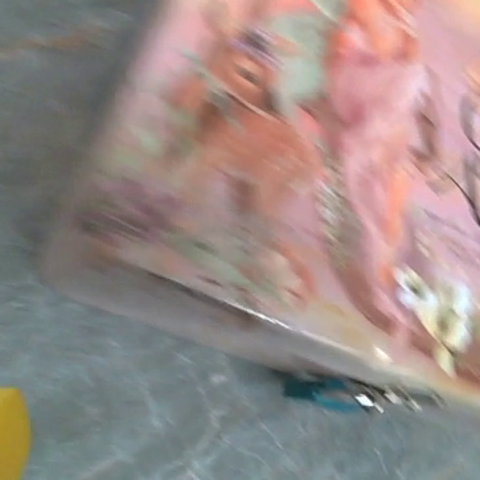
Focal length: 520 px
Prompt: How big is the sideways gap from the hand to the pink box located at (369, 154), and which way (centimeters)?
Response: 3.5 centimeters to the right

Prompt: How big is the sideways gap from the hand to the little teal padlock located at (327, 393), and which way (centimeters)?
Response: 2.5 centimeters to the right

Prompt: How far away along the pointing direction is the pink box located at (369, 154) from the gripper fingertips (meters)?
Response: 0.098 meters

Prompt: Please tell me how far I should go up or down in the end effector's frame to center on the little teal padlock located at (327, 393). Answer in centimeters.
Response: 7.5 centimeters down

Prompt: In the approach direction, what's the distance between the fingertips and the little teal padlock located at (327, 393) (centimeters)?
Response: 8.2 centimeters

